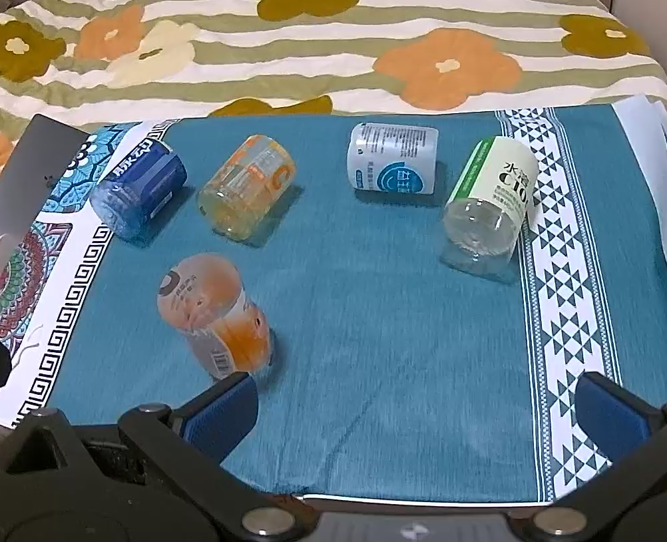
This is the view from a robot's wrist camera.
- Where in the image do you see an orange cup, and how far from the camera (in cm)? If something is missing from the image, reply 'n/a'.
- (212, 312), 30.0 cm
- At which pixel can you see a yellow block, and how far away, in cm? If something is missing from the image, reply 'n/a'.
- n/a
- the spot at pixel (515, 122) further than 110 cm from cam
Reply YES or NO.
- NO
